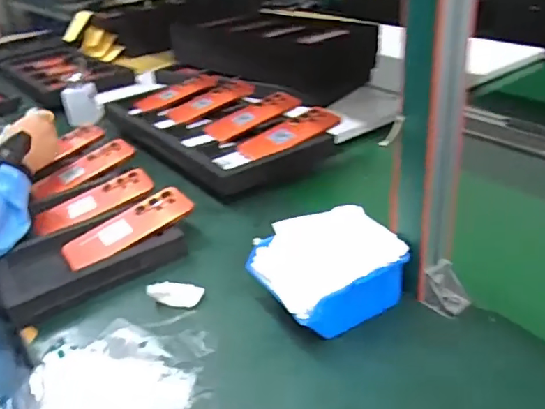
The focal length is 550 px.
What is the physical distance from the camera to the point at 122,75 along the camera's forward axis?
4.077 feet

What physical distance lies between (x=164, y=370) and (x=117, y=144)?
46.7cm

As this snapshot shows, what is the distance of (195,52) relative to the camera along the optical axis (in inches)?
52.17

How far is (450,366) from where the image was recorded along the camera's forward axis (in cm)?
52.6

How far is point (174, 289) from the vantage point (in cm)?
61.6

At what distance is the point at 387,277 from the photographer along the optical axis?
55.1cm

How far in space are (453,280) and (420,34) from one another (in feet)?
0.864

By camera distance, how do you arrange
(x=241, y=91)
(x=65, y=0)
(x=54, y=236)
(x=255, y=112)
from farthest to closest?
(x=65, y=0) → (x=241, y=91) → (x=255, y=112) → (x=54, y=236)

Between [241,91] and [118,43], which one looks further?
[118,43]

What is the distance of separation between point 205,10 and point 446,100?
1601 mm

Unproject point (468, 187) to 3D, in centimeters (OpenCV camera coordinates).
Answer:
(32.9, -2.9, 91.8)

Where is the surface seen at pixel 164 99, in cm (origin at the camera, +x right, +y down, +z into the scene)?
(-21.6, -21.0, 109.5)

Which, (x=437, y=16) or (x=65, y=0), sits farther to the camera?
(x=65, y=0)

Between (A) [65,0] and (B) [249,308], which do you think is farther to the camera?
(A) [65,0]

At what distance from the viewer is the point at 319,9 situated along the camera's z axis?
75.03 inches

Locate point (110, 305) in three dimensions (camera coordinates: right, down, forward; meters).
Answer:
(-0.185, 0.115, 0.626)

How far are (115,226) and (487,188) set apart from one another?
0.597 meters

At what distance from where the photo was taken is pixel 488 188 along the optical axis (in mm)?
908

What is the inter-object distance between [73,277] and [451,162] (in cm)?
45.2

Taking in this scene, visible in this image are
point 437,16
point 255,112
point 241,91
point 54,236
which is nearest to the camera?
point 437,16

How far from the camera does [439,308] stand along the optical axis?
57.0cm

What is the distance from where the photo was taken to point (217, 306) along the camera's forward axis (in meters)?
0.618

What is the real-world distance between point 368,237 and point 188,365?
226 mm
